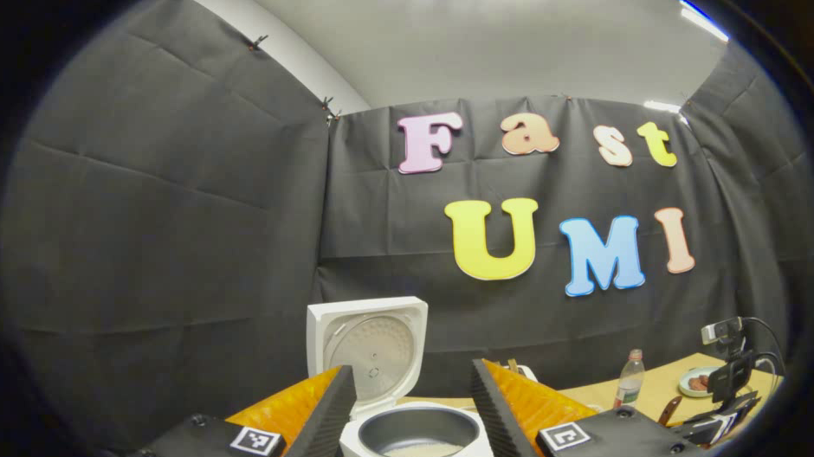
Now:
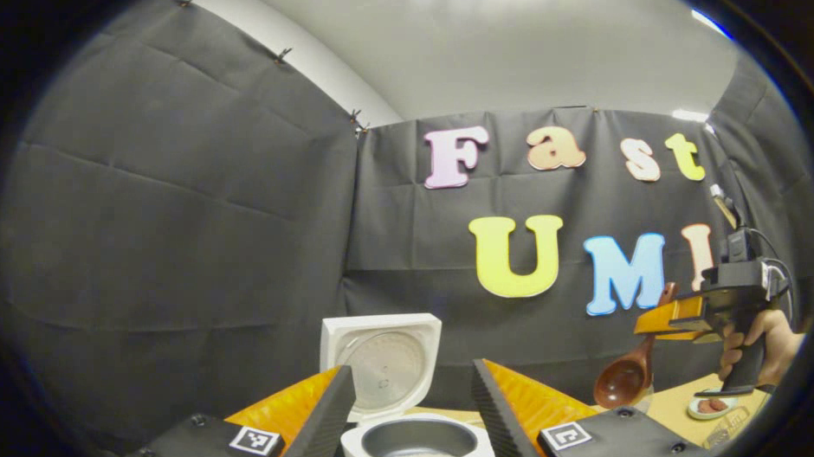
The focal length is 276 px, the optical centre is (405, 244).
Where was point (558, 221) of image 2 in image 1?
[533, 204]
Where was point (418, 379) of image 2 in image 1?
[408, 366]
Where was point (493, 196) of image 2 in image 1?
[467, 181]
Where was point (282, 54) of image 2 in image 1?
[258, 42]
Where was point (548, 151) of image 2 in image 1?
[522, 136]
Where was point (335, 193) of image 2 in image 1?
[307, 180]
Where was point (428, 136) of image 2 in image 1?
[401, 122]
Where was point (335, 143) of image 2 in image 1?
[307, 130]
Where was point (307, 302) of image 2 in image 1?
[282, 293]
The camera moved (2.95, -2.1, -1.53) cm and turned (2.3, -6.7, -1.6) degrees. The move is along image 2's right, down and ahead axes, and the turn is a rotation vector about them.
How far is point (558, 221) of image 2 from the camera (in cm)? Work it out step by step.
In image 1: (533, 204)
Lens distortion: too large to triangulate
Depth by eye ≈ 91.9 cm
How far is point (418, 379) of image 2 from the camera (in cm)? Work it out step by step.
In image 1: (408, 366)
Lens distortion: too large to triangulate
Depth by eye ≈ 56.9 cm
